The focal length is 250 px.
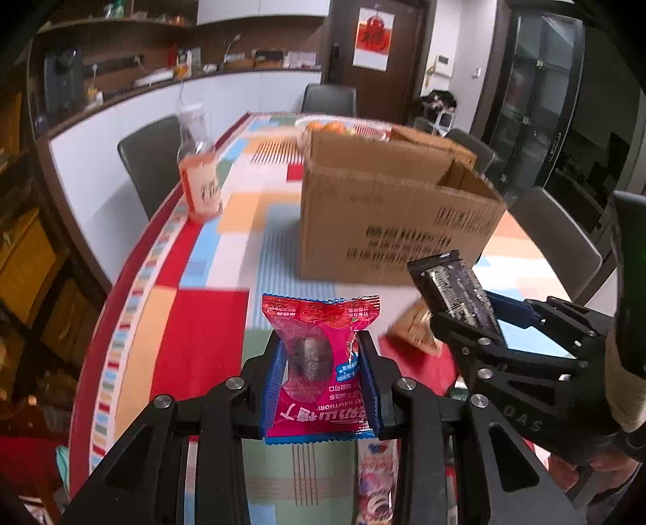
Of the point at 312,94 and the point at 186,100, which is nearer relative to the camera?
the point at 186,100

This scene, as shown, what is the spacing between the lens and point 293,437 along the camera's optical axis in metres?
0.101

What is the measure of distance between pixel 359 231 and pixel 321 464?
9.10 inches

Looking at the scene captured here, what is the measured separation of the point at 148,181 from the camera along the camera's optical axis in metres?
0.617

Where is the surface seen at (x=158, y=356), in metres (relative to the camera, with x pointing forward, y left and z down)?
(0.222, 0.179, 0.090)

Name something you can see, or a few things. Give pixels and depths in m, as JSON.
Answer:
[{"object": "patchwork tablecloth", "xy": [194, 315], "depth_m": 0.265}, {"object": "glossy pink crinkle-edged packet", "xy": [319, 364], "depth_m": 0.102}]

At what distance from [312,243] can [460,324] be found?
6.90 inches

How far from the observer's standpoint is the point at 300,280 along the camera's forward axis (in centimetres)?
31.7

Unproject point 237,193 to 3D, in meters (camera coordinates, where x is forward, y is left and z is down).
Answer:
(0.453, 0.164, -0.161)

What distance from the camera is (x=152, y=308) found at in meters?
0.261

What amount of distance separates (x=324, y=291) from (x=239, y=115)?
78.19 inches

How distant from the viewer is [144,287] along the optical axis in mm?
278

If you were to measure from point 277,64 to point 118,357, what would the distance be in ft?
7.249

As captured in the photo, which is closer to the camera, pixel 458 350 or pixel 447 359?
pixel 458 350

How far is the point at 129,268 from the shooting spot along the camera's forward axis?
29.7cm

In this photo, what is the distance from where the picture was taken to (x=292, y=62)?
4.931 ft

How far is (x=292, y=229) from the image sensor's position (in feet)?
1.272

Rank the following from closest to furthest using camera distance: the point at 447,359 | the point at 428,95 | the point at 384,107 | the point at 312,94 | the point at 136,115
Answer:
the point at 447,359
the point at 136,115
the point at 312,94
the point at 428,95
the point at 384,107
